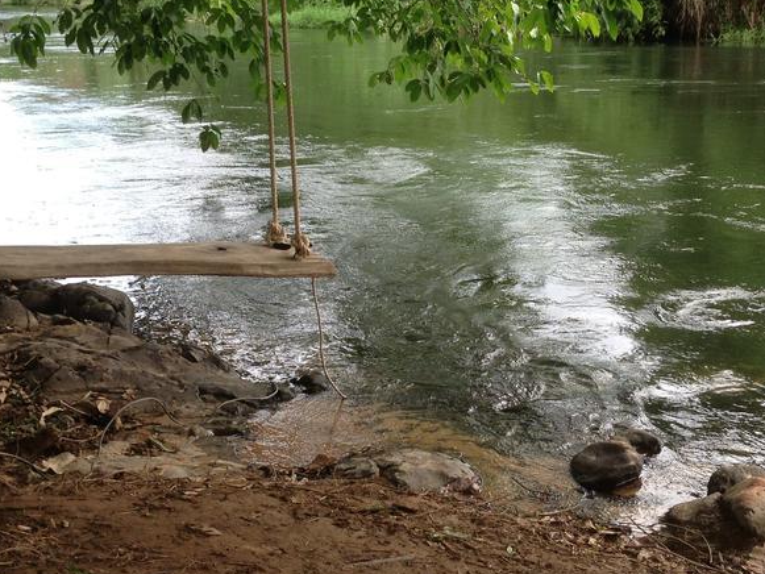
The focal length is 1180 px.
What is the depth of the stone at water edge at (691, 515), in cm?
345.9
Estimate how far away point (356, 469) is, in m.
3.498
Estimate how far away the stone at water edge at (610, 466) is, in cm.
377.9
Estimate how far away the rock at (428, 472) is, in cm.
358.8
